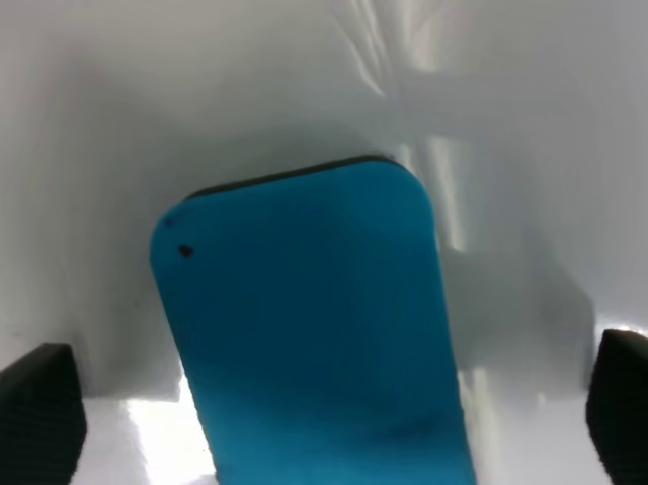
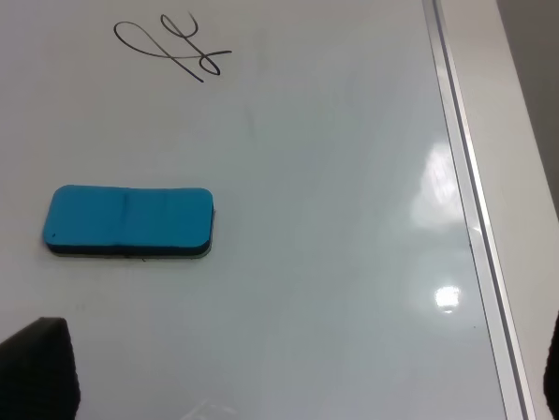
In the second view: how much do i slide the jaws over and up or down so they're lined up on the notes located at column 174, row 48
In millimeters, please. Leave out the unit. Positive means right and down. [-112, -29]
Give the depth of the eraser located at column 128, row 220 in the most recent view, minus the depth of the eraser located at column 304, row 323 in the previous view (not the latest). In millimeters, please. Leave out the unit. 266
